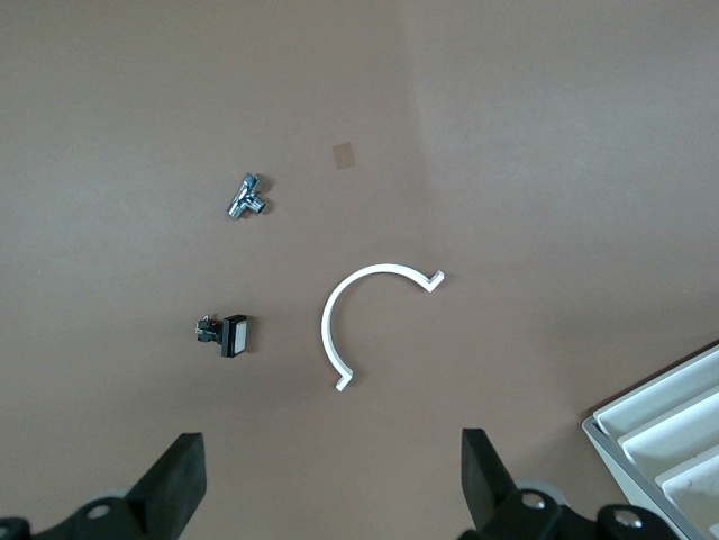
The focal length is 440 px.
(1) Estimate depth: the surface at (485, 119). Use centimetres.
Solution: That's 52.4 cm.
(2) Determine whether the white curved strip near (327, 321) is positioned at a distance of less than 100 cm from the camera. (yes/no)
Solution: Yes.
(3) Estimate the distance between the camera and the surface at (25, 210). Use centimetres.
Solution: Around 57.2 cm.
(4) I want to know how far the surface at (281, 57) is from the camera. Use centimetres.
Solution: 53.1 cm.
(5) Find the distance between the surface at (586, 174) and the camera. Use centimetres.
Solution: Estimated at 52.4 cm.
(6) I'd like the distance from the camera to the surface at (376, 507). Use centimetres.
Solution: That's 58.9 cm.
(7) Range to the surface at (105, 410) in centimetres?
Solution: About 59.7 cm from the camera.
